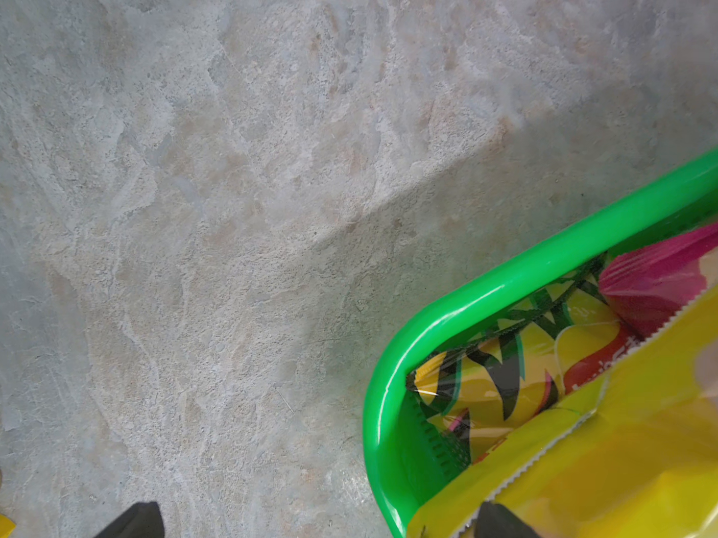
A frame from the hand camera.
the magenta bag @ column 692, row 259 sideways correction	right by 149 mm
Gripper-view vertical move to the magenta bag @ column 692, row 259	up
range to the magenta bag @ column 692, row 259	137 mm
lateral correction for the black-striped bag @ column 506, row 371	right
